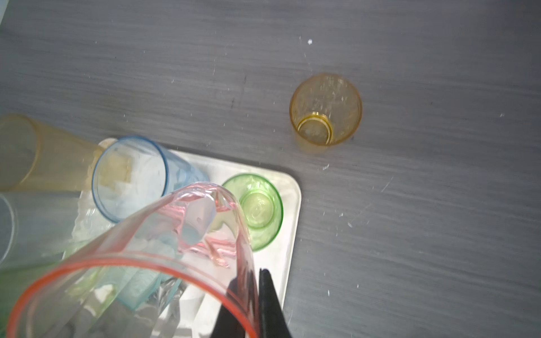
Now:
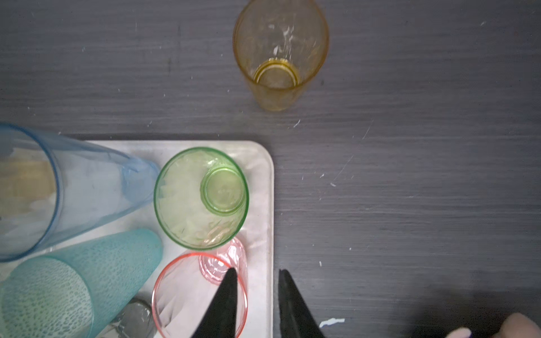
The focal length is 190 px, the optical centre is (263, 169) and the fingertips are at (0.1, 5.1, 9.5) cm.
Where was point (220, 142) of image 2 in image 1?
[261, 169]
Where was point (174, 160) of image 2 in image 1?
[234, 179]
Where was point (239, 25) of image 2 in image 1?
[297, 91]
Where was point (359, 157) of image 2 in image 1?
[376, 206]
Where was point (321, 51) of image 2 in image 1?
[355, 119]
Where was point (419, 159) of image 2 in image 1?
[431, 220]
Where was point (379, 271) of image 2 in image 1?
[383, 314]
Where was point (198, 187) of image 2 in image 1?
[237, 201]
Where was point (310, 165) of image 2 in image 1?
[332, 204]
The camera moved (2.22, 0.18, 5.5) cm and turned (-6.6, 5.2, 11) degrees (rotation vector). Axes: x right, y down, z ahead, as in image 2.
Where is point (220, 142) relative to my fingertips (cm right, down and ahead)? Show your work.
In image 1: (261, 169)
Lens distortion: small
Corrected for the turn = (261, 169) rotated by (6.6, -5.2, -11) degrees = (242, 149)
Shift in x = 242 - 220 = 22 px
Pixels from centre = 242 - 263 = -21 px
Depth = (focal length × move right - pixels from centre × move ahead) / shift = (190 × 2.22 - (-21) × 5.5) / 22 = (421.8 - (-115.5)) / 22 = 537.3 / 22 = 24.4 cm
Right of the camera ≈ -5.5 cm
Down from the camera ≈ -3.3 cm
Offset = (right, down, depth) - fingertips = (-5.5, -3.3, 24.4) - (0.1, 5.1, 9.5) = (-5.6, -8.4, 14.9) cm
Between the fingers? no
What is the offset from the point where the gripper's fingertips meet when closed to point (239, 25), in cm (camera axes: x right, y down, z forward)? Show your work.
In image 1: (297, 91)
Lens distortion: small, but non-square pixels can throw off triangulation
Estimated depth ≈ 16.9 cm
Right of the camera ≈ -2.1 cm
Down from the camera ≈ -12.0 cm
Offset = (right, down, depth) - fingertips = (-2.1, -12.0, 16.9) - (0.1, 5.1, 9.5) = (-2.2, -17.1, 7.4) cm
Between the fingers? no
